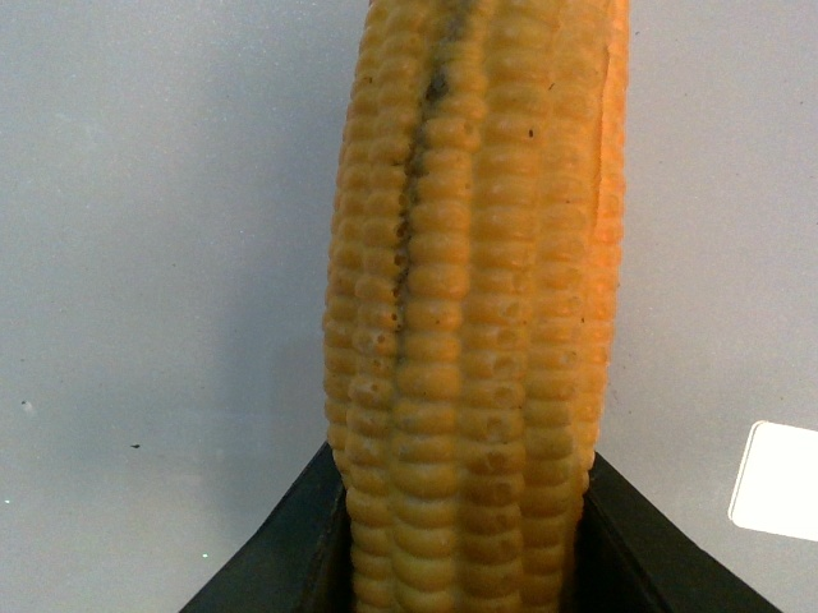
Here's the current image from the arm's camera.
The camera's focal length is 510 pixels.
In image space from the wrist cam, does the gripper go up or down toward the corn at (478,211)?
up
